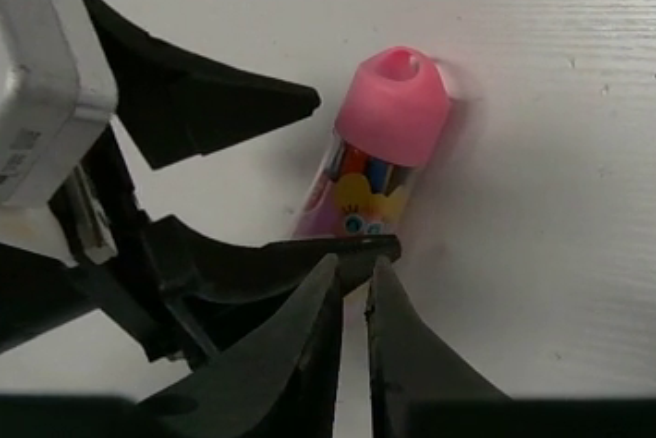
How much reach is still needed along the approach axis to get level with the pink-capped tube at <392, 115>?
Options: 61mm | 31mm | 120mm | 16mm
120mm
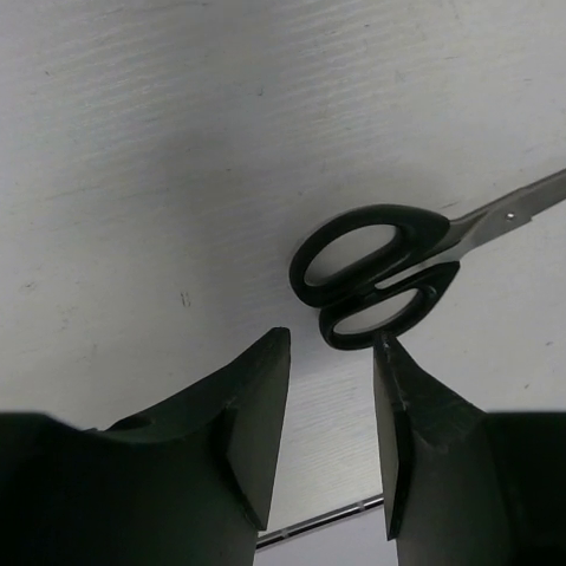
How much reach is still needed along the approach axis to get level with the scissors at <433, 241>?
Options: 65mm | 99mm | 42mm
42mm
